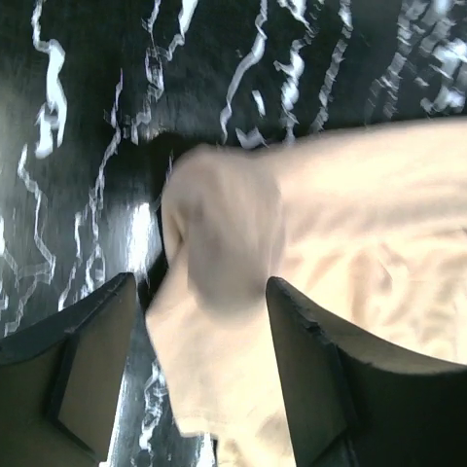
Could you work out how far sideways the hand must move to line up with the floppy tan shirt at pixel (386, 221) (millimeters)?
122 mm to the right.

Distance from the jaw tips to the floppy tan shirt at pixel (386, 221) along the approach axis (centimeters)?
9.1 cm.

